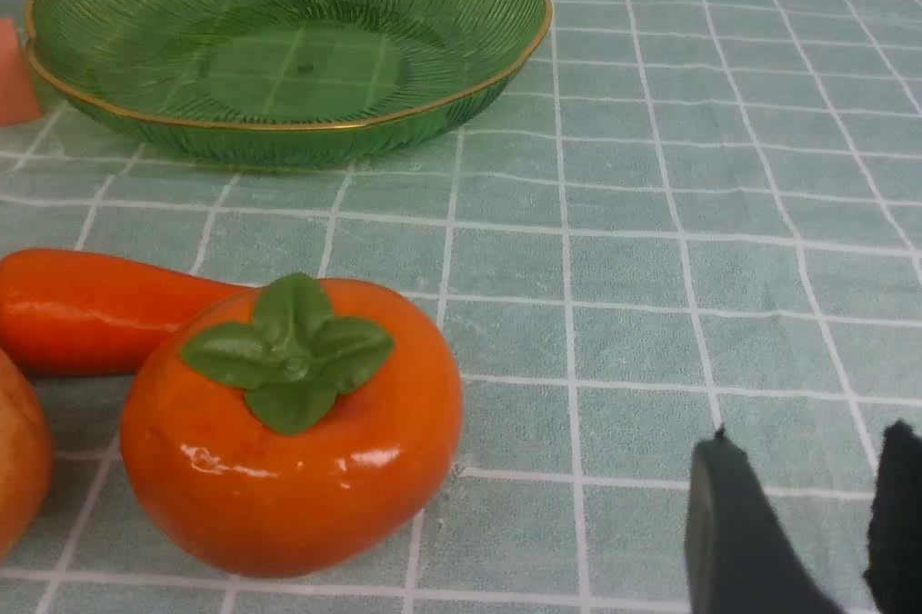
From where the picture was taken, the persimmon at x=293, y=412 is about 0.20 m away.
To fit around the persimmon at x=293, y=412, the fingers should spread 0.09 m.
